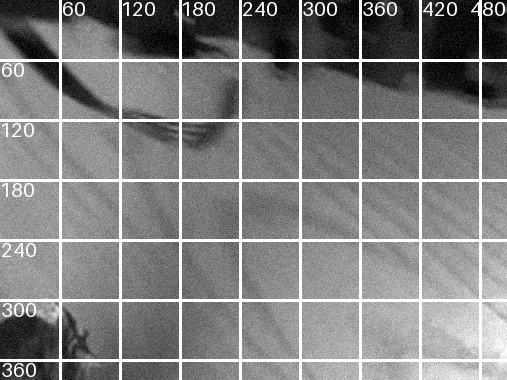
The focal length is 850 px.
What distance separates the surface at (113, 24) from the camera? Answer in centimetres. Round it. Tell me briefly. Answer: About 17 centimeters.
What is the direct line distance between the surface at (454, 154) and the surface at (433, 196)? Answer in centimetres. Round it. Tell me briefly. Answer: approx 2 centimeters
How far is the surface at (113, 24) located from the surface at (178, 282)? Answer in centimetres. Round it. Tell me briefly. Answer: approx 31 centimeters
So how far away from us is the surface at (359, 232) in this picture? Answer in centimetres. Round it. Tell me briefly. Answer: Roughly 37 centimeters from the viewpoint.
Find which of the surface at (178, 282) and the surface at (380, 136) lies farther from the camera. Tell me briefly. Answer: The surface at (178, 282).
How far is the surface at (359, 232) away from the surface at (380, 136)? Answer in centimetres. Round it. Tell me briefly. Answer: Best guess: 4 centimeters.
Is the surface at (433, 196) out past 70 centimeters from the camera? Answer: No
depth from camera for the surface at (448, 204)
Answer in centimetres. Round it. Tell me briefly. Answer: Looks like 34 centimeters.
